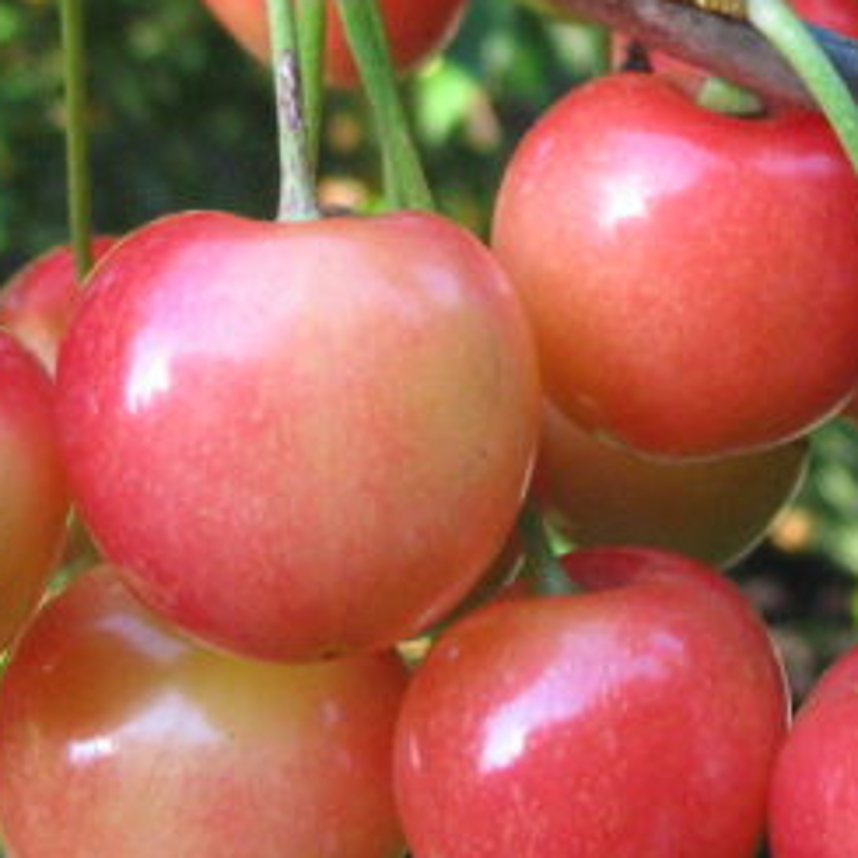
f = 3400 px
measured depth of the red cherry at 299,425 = 0.179 m
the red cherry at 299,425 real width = 0.025 m
